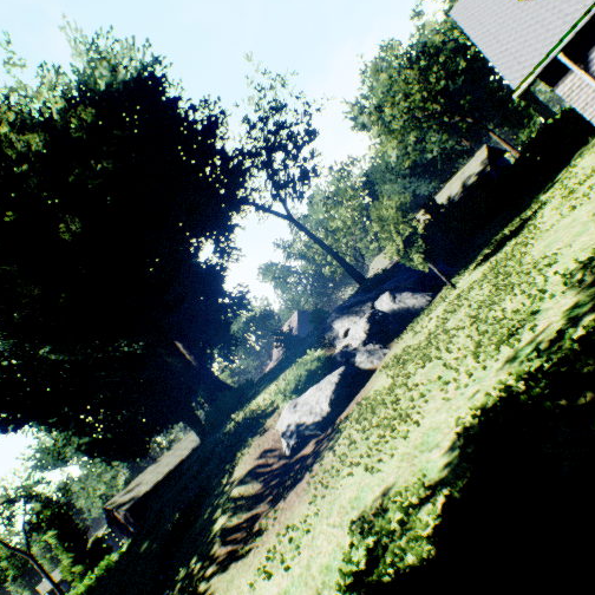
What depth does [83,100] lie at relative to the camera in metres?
25.6

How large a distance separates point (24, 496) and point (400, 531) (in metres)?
63.9

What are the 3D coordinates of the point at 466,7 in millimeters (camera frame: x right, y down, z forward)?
(6095, -10414, 13564)

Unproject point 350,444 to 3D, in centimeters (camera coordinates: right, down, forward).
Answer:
(121, 338, 869)

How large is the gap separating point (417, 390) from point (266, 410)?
9.48m

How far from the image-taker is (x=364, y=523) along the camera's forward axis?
5152 millimetres

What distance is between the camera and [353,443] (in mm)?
8505

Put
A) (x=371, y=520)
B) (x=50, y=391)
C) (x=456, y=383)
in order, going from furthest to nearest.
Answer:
(x=50, y=391), (x=456, y=383), (x=371, y=520)

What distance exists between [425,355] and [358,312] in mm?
9330

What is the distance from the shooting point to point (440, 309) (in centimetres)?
1444

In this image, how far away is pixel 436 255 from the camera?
53.2 ft

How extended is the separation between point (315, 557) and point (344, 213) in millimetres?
68648

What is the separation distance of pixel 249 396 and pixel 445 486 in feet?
58.7

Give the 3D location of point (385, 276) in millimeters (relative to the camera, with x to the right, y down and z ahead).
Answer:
(5762, -1346, 24715)

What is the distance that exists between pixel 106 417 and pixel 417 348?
4003 cm

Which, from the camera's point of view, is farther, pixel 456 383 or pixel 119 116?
pixel 119 116

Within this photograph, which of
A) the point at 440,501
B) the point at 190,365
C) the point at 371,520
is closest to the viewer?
the point at 440,501

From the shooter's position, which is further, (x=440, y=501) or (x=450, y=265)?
(x=450, y=265)

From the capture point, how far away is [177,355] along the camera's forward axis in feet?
100

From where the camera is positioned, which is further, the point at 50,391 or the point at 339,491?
the point at 50,391

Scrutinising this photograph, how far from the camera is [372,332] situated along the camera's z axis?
17.2 metres

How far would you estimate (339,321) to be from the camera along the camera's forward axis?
749 inches

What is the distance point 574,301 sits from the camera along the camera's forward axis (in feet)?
18.7
